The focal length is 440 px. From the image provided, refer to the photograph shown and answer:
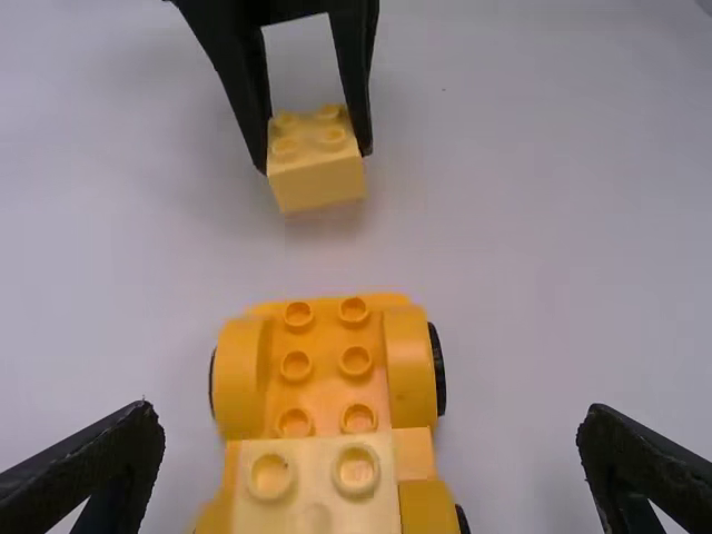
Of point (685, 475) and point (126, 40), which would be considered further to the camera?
point (126, 40)

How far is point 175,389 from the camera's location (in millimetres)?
139

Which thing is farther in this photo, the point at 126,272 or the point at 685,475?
the point at 126,272

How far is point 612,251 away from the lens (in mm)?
164

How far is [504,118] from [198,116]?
163 mm

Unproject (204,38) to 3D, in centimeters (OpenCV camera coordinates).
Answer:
(-5.1, -7.4, 13.7)

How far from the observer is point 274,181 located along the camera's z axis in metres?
0.15

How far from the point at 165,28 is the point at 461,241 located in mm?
281

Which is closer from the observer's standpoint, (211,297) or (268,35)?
(211,297)

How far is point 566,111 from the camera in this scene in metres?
0.22

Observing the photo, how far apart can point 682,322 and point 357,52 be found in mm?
140

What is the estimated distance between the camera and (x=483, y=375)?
13.6 centimetres

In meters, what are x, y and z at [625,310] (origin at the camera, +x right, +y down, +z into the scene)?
(0.089, 0.014, 0.148)

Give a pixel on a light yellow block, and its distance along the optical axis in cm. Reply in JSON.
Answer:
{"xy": [317, 490], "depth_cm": 8.3}

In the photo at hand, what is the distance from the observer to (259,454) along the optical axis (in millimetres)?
86

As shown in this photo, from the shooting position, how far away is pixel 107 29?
1.027 ft

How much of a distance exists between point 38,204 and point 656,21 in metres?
0.37

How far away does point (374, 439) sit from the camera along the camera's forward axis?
0.292 feet
